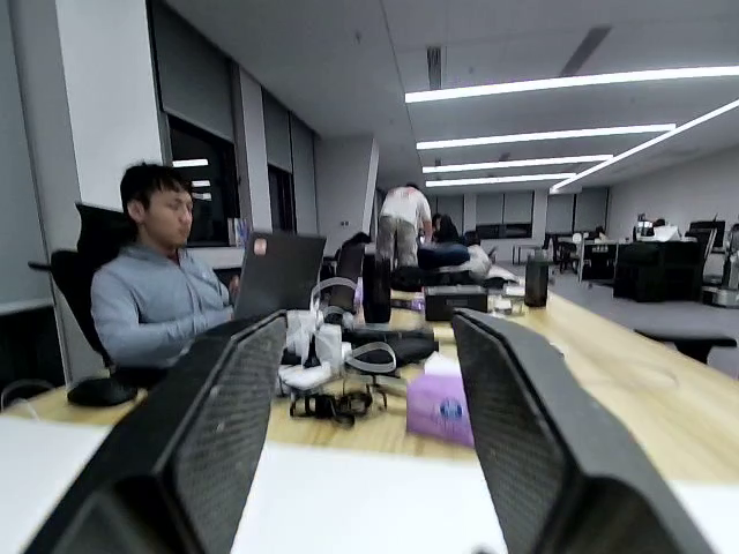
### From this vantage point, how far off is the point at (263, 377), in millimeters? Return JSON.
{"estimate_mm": 86}

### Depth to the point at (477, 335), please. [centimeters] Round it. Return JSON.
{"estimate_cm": 8}

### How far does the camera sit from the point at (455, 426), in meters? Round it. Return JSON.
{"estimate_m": 0.41}

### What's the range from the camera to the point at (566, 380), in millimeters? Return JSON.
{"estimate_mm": 62}

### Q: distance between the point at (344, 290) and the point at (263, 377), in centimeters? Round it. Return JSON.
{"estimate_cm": 88}

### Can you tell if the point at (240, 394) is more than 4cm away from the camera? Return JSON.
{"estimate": true}

